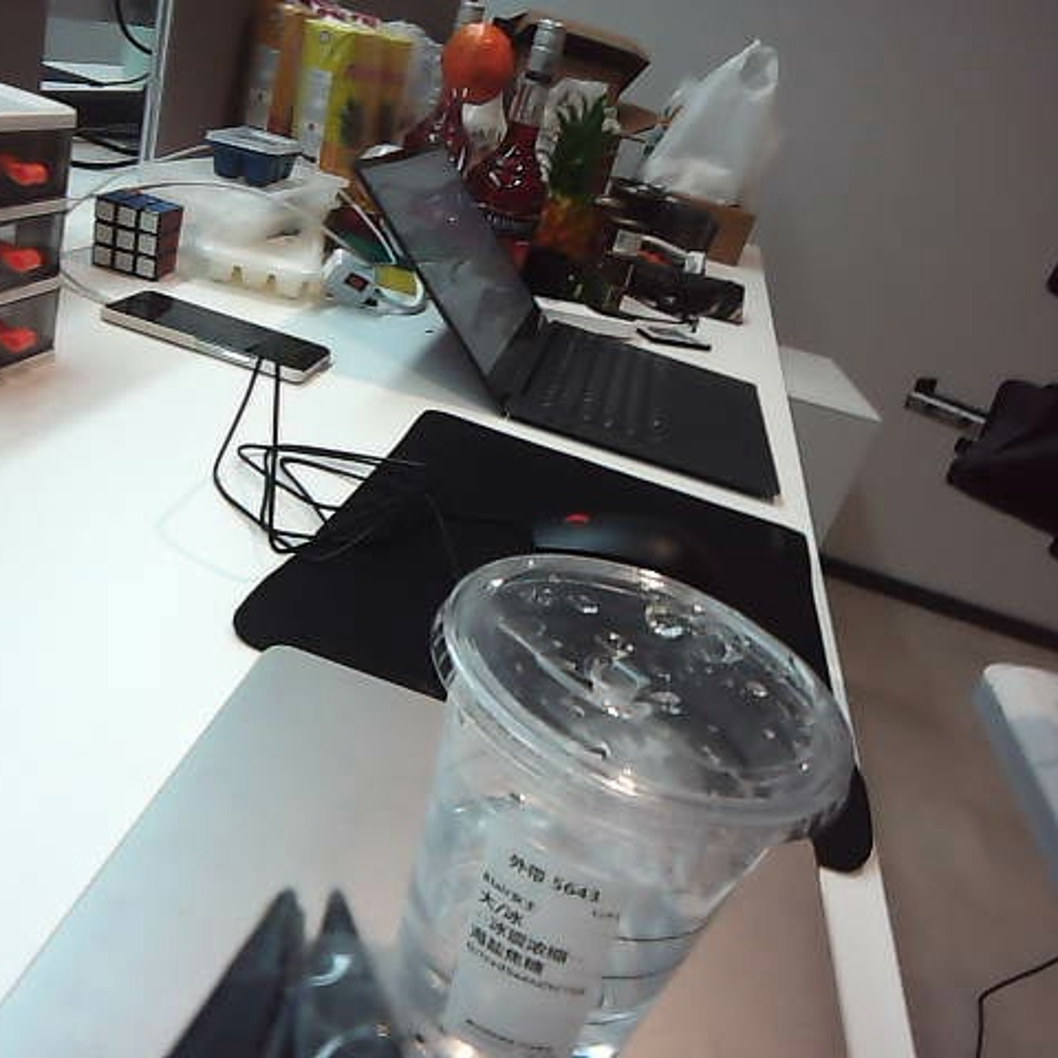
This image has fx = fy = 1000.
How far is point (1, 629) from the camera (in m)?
0.409
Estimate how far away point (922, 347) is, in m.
2.128
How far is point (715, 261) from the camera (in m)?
1.715
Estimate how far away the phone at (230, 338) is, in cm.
76.2
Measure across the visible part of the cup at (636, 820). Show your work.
Physical size ≈ 7.9 cm
Endpoints: (432, 796), (785, 839)
Apparent size = sqrt((785 - 432)^2 + (839 - 796)^2) = 356 px
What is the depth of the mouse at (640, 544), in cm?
56.5
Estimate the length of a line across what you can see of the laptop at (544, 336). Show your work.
Physical size ≈ 34.7 cm
Endpoints: (382, 213), (755, 495)
Apparent size = sqrt((755 - 382)^2 + (495 - 213)^2) = 468 px
